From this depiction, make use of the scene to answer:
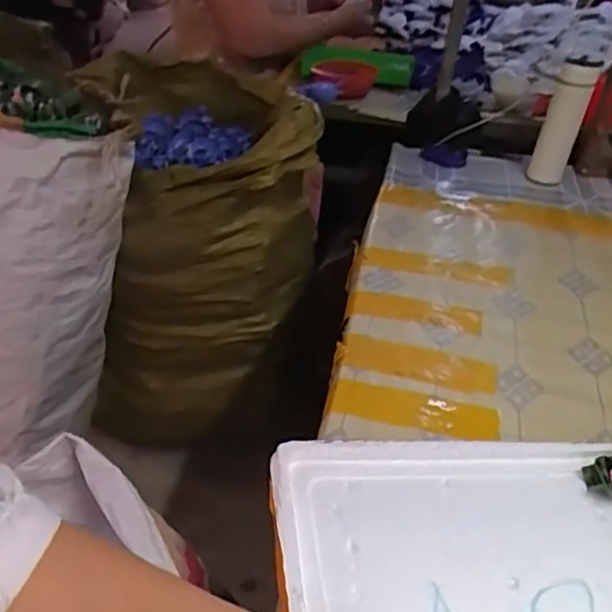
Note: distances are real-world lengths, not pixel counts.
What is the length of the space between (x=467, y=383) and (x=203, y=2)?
137.2 centimetres

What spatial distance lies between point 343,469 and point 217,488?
98.4cm

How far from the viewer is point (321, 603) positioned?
40.8 centimetres

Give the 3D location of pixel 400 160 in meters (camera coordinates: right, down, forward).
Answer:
(0.171, -0.263, 1.229)

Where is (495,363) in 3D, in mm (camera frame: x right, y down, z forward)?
(203, 66, 697)

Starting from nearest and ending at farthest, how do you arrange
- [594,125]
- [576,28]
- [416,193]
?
[416,193], [594,125], [576,28]

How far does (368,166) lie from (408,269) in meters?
0.572

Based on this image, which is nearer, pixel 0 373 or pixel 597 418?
pixel 597 418

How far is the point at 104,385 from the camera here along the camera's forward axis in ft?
4.060

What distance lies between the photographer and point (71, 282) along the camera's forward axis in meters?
0.860

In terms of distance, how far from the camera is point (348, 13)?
5.229 ft

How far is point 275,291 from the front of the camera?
44.88 inches

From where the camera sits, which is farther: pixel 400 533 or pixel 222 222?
pixel 222 222

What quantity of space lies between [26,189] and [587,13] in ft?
4.936

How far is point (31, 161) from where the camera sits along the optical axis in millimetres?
769

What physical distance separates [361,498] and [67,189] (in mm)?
553

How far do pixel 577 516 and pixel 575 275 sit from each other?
0.466 metres

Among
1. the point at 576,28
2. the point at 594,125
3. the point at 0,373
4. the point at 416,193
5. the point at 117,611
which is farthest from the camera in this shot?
the point at 576,28

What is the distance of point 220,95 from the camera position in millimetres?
1300

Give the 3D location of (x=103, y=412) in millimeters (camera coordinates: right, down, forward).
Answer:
(-424, 222, 1258)

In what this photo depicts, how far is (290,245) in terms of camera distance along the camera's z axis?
3.731 ft

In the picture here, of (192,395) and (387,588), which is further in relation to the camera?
(192,395)

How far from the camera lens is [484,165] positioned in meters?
1.186
